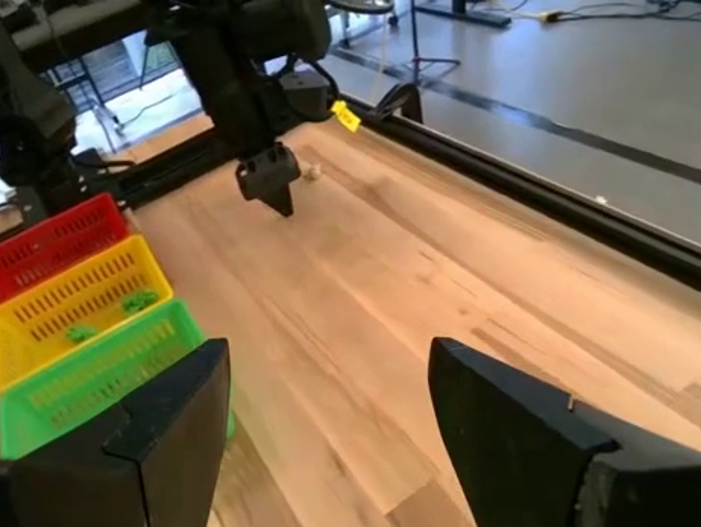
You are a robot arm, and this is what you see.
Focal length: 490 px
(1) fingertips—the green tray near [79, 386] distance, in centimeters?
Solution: roughly 32.9 cm
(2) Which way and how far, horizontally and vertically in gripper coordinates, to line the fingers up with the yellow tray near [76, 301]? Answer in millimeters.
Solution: left 215 mm, then down 134 mm
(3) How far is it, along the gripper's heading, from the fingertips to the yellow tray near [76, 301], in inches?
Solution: roughly 13.1 in
